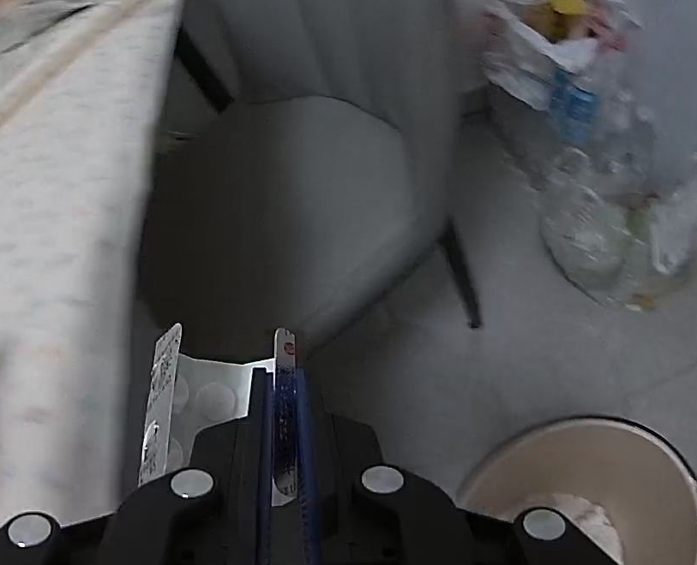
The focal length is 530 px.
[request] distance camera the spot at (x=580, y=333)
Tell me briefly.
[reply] That's 90.5cm.
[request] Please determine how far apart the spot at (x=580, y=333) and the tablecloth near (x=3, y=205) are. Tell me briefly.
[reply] That's roughly 91.1cm.
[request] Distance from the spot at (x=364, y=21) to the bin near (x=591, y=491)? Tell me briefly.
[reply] Looks like 63.6cm.
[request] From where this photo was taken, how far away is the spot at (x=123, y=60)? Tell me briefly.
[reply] I'd estimate 36.9cm.
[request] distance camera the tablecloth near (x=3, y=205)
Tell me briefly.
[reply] I'd say 28.9cm.
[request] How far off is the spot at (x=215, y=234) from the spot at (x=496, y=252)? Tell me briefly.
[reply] Around 61.7cm, point to point.
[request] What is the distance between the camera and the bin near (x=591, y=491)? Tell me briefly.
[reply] Maybe 54.8cm.
